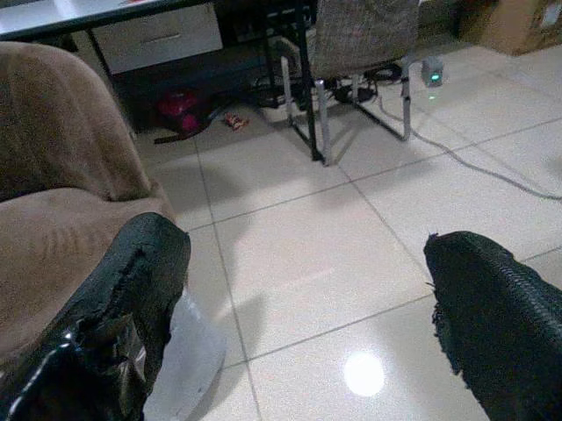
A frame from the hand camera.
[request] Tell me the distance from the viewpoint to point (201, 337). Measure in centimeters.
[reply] Measured from the camera, point (201, 337) is 75.9 cm away.
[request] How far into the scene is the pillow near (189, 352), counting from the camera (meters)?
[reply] The distance between the lens and the pillow near (189, 352) is 0.702 m.
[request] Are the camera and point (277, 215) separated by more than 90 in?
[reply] No
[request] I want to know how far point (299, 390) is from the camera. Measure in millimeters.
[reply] The camera is separated from point (299, 390) by 789 mm.
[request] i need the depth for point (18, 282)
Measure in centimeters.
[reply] Relative to the camera, point (18, 282) sits at a depth of 64.4 cm.
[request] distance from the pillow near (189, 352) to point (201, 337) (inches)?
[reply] The Euclidean distance from the pillow near (189, 352) to point (201, 337) measures 2.3 in.
